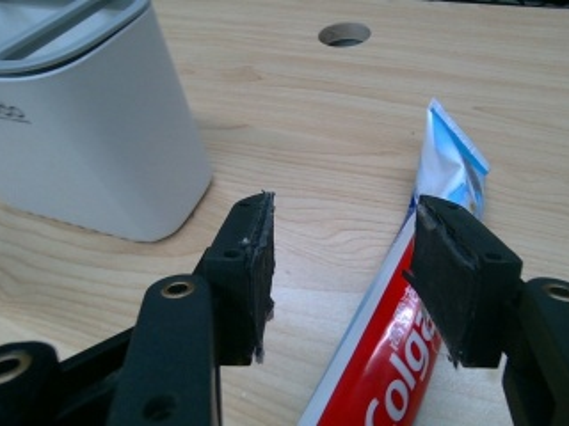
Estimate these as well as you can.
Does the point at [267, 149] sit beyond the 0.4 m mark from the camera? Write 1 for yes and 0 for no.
0

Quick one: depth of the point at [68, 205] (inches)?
8.6 in

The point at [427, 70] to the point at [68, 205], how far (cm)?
27.2 cm

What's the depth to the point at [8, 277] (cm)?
23.3 cm

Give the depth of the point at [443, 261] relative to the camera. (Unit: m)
0.082 m

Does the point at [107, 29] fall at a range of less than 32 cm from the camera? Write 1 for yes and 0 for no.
1

